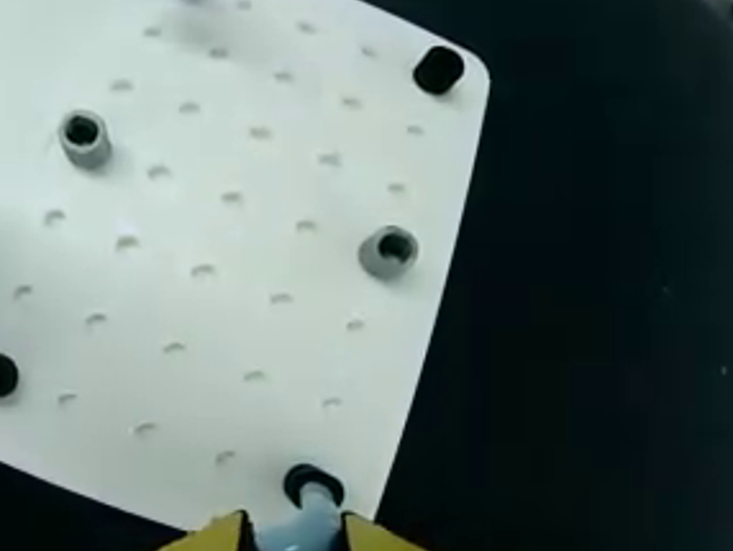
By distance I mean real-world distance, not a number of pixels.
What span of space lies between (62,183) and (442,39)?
0.123 meters

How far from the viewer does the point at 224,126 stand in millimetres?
134

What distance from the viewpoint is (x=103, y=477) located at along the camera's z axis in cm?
10.8

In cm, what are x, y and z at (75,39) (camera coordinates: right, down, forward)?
(-7.8, -6.8, 12.4)

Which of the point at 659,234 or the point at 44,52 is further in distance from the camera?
the point at 659,234

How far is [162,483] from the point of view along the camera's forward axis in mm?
112

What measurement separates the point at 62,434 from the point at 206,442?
3.4cm

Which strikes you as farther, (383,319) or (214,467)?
(383,319)

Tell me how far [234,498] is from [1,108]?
11.8 cm

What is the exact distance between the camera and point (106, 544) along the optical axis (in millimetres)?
111

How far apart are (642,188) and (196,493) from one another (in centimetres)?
19.1

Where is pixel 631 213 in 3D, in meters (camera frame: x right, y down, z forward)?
(0.102, -0.025, 0.190)

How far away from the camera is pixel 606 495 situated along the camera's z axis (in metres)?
0.163

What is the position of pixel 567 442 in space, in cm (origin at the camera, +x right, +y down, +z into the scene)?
(6.6, 5.2, 16.1)

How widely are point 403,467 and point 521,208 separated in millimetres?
89

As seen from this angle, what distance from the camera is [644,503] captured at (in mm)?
169

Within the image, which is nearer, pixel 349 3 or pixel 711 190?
pixel 349 3

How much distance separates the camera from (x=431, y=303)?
0.144 m

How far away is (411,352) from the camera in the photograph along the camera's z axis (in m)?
0.139

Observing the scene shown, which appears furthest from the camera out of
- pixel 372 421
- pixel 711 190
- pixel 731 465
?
pixel 711 190

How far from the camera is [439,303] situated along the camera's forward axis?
0.153 meters

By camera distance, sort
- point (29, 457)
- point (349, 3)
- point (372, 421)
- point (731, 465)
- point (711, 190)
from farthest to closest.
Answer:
point (711, 190) > point (731, 465) > point (349, 3) > point (372, 421) > point (29, 457)

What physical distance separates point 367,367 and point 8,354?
88 millimetres
